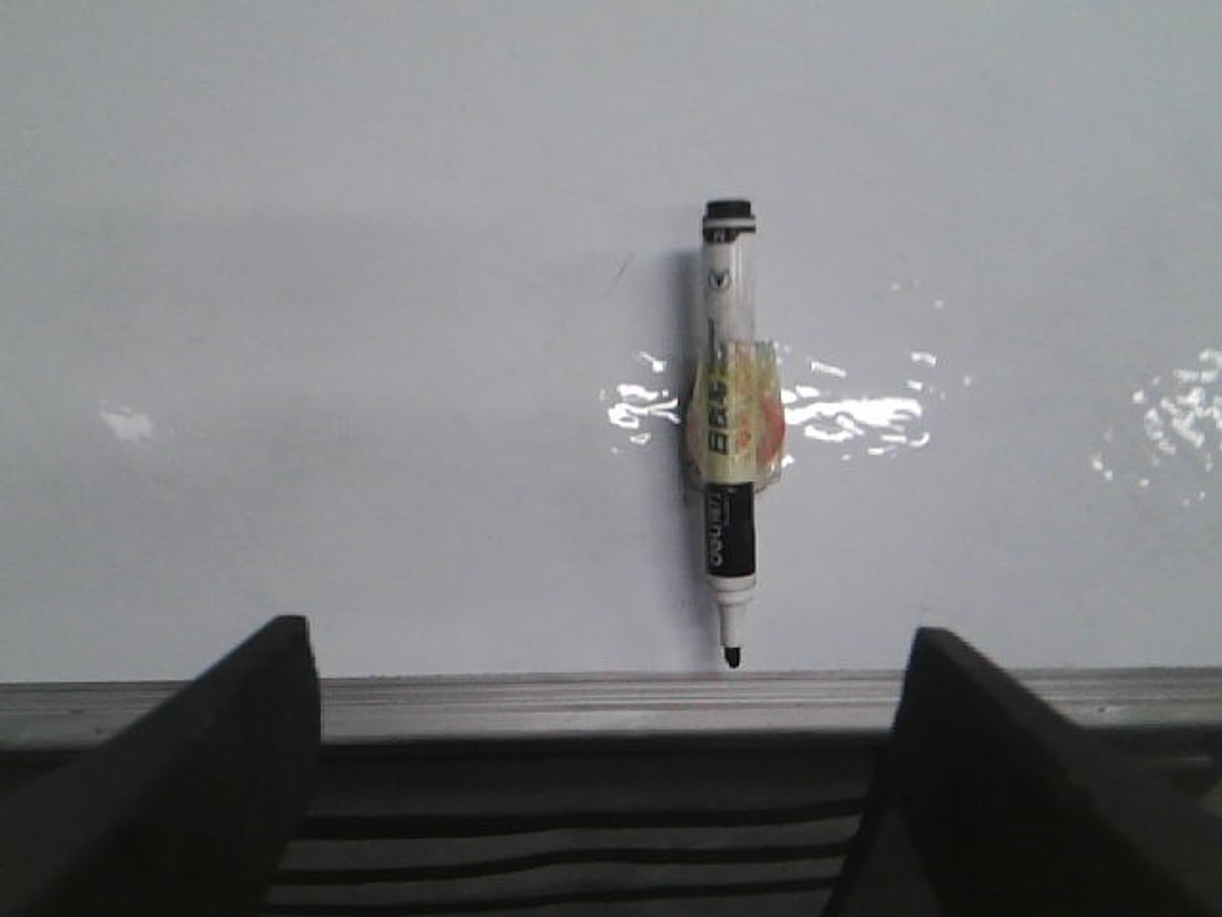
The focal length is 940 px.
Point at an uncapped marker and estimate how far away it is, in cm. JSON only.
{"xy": [726, 459], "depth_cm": 26.5}
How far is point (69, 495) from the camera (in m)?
0.281
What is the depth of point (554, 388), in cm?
28.7
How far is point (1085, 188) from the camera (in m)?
0.291
